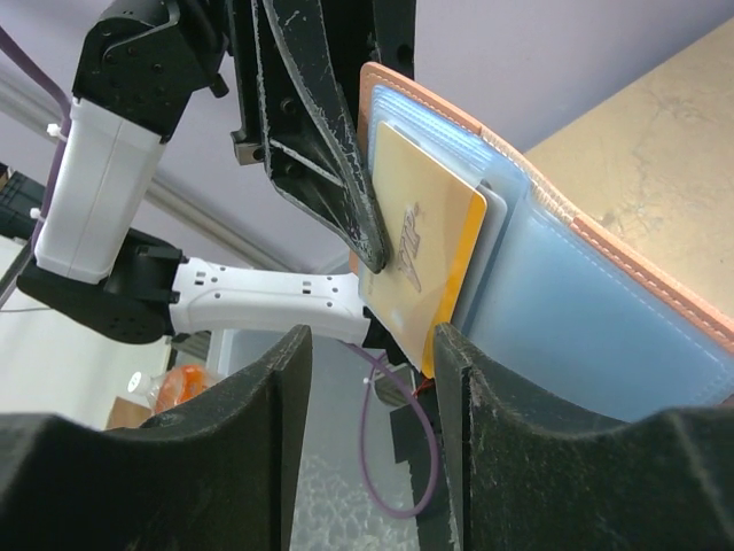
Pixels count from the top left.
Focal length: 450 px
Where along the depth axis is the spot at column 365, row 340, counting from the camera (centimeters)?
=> around 48.3 cm
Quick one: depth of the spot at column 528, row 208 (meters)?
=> around 0.119 m
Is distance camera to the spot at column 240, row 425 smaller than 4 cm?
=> no
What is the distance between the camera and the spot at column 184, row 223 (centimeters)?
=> around 70.9 cm
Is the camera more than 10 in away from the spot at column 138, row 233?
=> yes
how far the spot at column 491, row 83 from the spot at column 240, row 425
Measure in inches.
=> around 25.2 in
